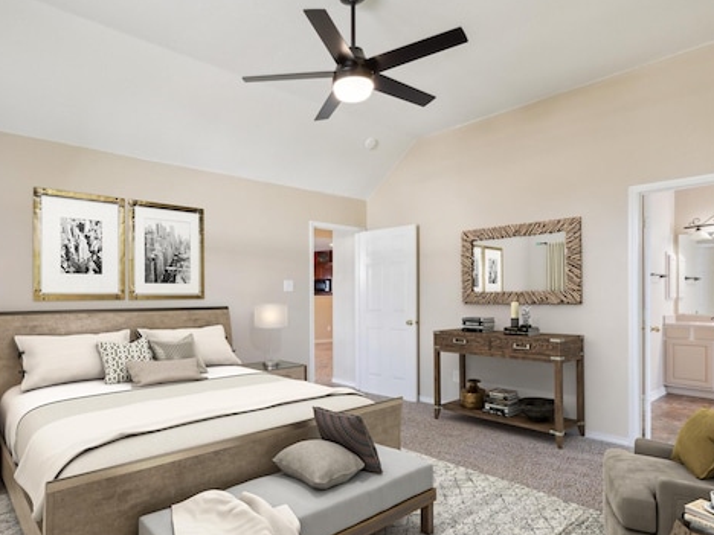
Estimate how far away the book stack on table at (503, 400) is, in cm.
421.5
